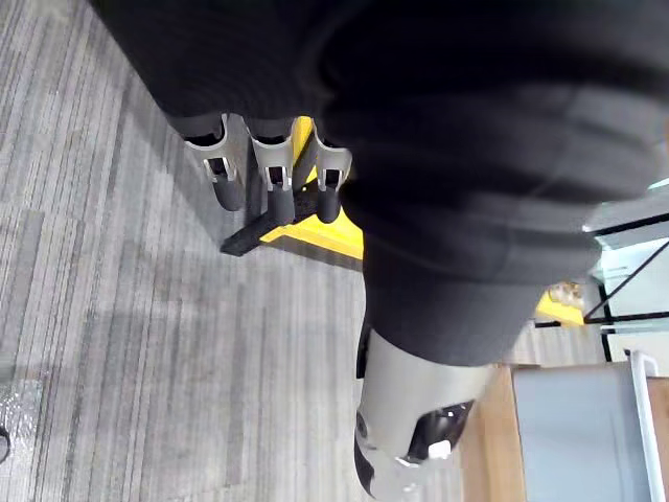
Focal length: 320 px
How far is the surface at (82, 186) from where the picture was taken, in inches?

approximately 21.2 inches

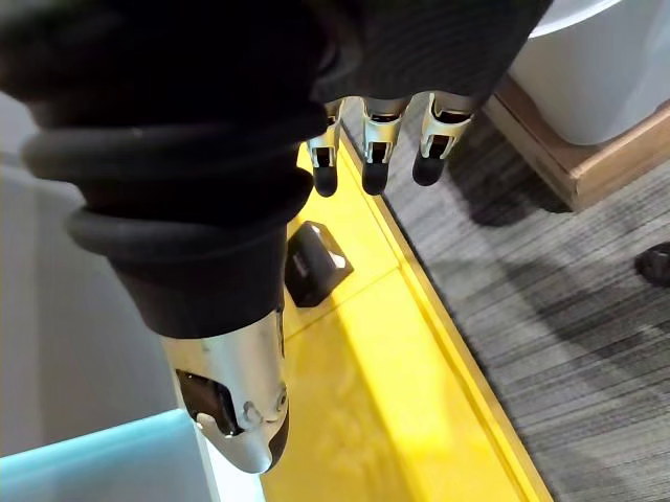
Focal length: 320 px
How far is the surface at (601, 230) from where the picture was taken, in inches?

approximately 20.1 inches

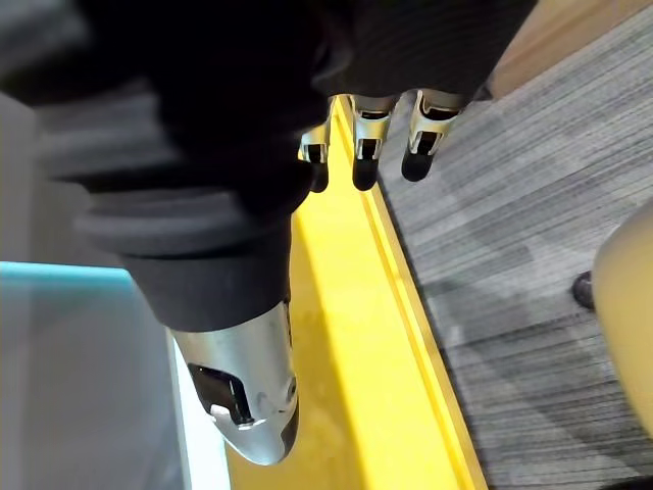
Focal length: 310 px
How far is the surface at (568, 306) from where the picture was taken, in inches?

approximately 19.9 inches

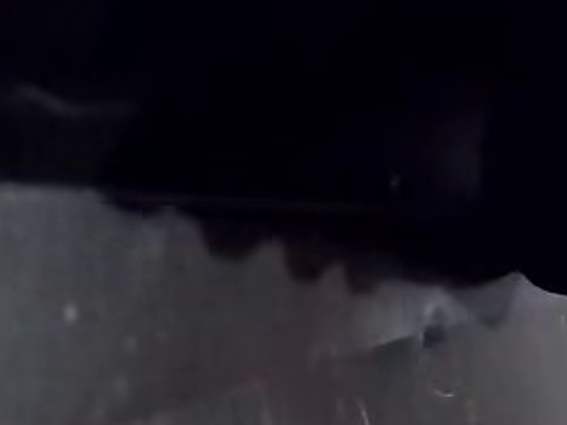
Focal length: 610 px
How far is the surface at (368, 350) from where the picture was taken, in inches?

approximately 3.5 inches

